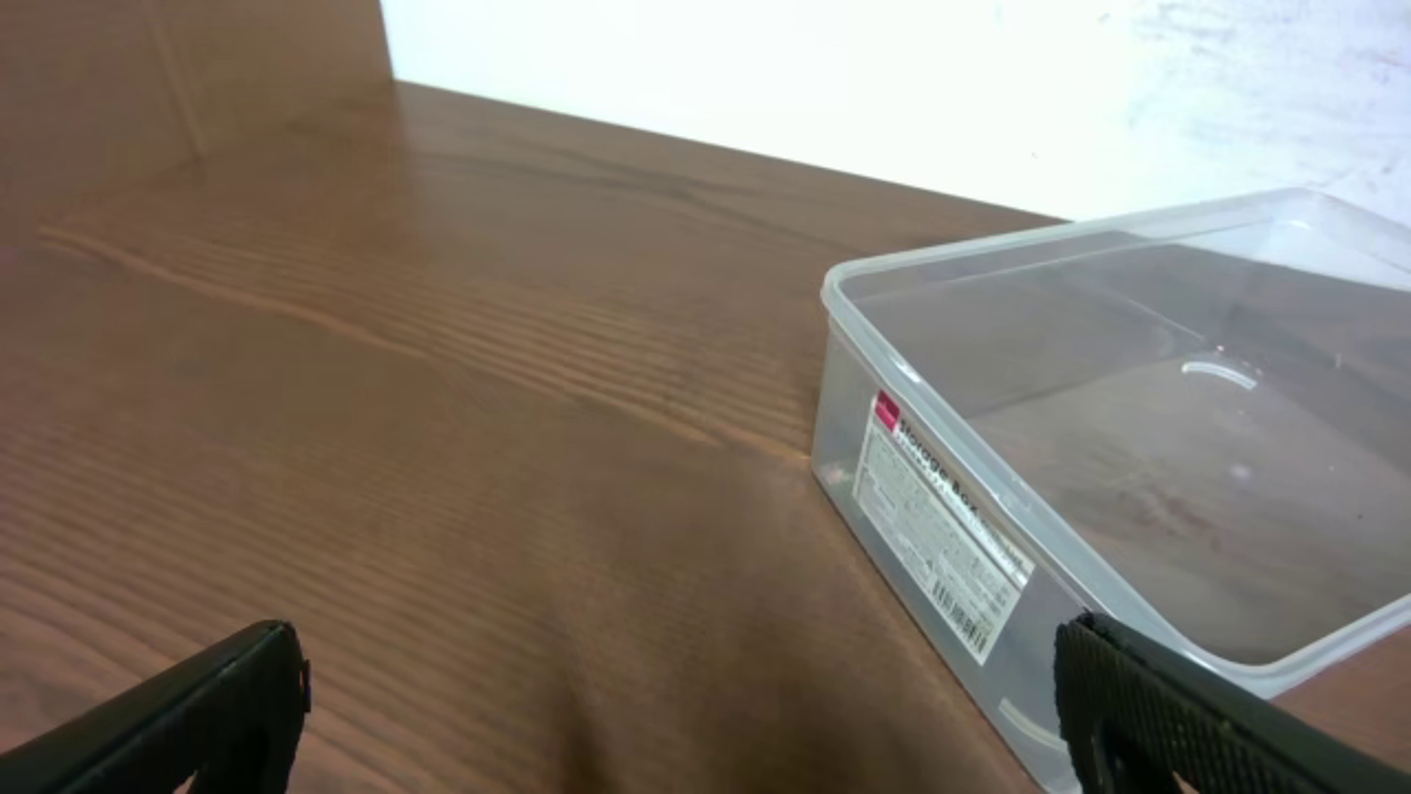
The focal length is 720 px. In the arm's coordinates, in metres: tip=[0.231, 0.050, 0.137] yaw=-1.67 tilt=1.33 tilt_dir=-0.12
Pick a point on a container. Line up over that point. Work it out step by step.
Container: pixel (1114, 431)
Spot straight below the gripper: below the image
Error right in the image ≈ 0.224 m
Error up in the image ≈ 0.222 m
Image right, in the arm's axes = (cos(yaw), sin(yaw)) = (cos(-1.67), sin(-1.67)) = (-0.099, -0.995)
Image up, in the arm's axes = (-sin(yaw), cos(yaw)) = (0.995, -0.099)
Move = error right × image right + error up × image up = 0.224 × (-0.099, -0.995) + 0.222 × (0.995, -0.099) = (0.199, -0.245) m
New position = tip + move = (0.231, 0.050) + (0.199, -0.245) = (0.430, -0.195) m
Length of the move = √(0.199² + (-0.245)²) = 0.316 m
Lined up before the move (within 0.02 m)? 0.316 ≥ 0.02, so no
